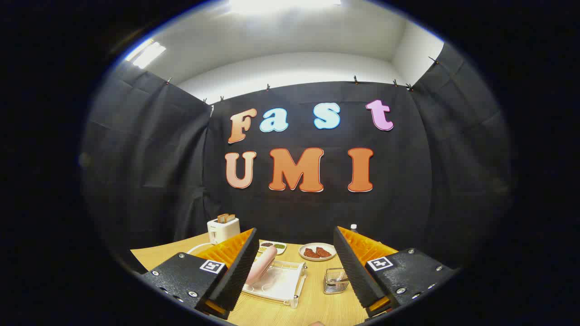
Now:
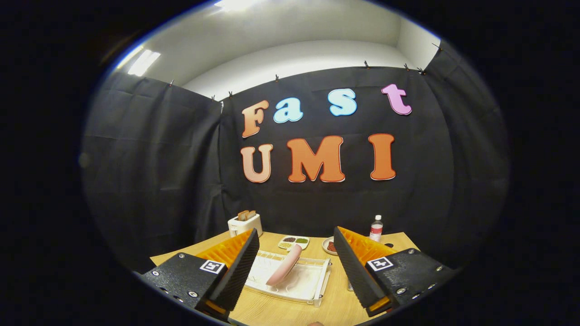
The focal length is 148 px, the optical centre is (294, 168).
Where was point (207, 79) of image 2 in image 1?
[201, 81]
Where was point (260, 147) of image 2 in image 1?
[244, 154]
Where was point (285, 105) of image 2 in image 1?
[272, 115]
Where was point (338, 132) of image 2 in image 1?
[319, 145]
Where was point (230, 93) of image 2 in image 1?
[221, 98]
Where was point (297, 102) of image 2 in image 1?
[283, 112]
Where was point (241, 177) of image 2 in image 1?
[223, 181]
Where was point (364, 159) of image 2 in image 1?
[342, 171]
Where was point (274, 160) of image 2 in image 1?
[256, 167]
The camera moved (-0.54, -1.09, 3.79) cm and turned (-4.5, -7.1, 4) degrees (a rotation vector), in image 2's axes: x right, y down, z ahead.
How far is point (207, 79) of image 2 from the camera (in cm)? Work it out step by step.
In image 1: (201, 81)
Lens distortion: too large to triangulate
Depth by eye ≈ 159.6 cm
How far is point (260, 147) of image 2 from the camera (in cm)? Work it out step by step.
In image 1: (244, 154)
Lens distortion: small
With the camera's turn undone = (244, 154) rotated by (4.5, 7.1, -4) degrees = (262, 146)
Shift in x = 262 − 260 = 2 px, too small to triangulate
Depth by eye ≈ 102.6 cm
